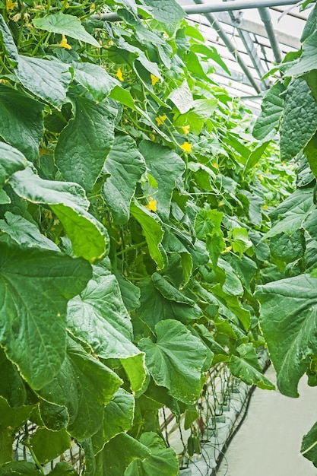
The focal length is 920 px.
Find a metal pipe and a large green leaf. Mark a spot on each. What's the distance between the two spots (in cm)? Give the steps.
Metal pipe: at (271, 33), depth ≈ 457.1 cm
Large green leaf: at (82, 390), depth ≈ 200.8 cm
Difference across the image ≈ 152.8 cm
Depth difference = 457.1 − 200.8 = 256.3 cm
Distance = √(difference across the image² + depth difference²) = √(152.8² + 256.3²) = 298.4 cm
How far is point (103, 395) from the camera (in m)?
2.009
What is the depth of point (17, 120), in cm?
200.8
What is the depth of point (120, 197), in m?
2.146
